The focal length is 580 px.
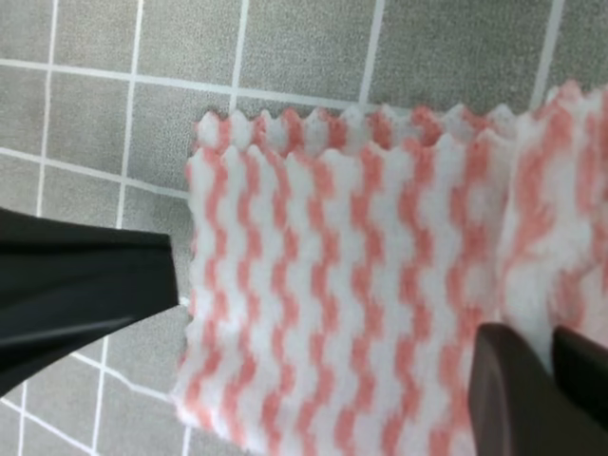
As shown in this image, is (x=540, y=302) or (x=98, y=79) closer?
(x=540, y=302)

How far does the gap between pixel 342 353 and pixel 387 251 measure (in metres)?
0.033

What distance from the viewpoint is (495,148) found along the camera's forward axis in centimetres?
14.6

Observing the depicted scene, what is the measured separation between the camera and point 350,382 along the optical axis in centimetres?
16.2

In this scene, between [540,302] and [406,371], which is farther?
[406,371]

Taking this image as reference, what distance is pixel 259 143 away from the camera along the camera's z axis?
0.183 metres

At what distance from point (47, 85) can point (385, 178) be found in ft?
0.503

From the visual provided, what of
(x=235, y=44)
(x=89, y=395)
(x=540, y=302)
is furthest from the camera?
(x=89, y=395)

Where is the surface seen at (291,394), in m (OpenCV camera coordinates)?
(-0.001, 0.046, 0.176)

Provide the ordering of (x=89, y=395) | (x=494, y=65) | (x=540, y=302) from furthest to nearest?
(x=89, y=395) > (x=494, y=65) > (x=540, y=302)

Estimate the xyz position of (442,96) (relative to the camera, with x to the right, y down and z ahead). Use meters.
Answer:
(0.040, -0.040, 0.156)

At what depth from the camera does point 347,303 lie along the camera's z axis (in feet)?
0.553

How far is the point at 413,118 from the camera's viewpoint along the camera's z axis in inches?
6.27

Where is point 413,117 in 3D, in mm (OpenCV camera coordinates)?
(33, -35, 159)

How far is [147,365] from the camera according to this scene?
21.9 cm

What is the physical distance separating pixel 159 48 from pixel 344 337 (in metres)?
0.120

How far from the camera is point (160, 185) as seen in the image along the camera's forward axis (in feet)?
0.687

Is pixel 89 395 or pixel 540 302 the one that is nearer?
pixel 540 302

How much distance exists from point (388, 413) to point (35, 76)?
193 mm

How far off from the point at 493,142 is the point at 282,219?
66mm

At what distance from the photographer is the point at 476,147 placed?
0.149 m

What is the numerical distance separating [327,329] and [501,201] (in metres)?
0.061

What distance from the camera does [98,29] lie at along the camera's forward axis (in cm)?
21.9
